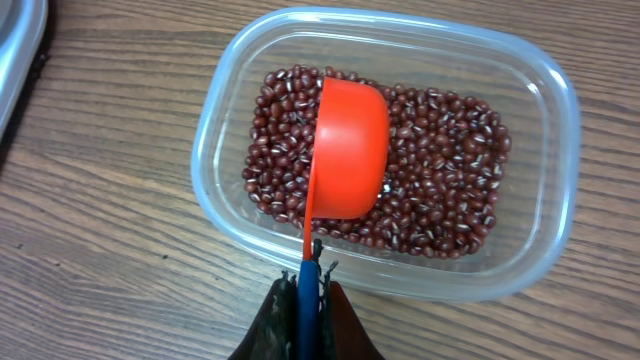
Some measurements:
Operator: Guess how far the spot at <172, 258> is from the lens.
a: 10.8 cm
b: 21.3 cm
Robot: b
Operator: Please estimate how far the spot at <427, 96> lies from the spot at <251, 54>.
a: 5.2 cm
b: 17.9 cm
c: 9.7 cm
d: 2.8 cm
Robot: c
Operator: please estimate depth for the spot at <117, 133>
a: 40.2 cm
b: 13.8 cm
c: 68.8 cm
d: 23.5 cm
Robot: d
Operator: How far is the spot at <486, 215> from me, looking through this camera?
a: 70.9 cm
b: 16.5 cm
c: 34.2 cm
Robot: b
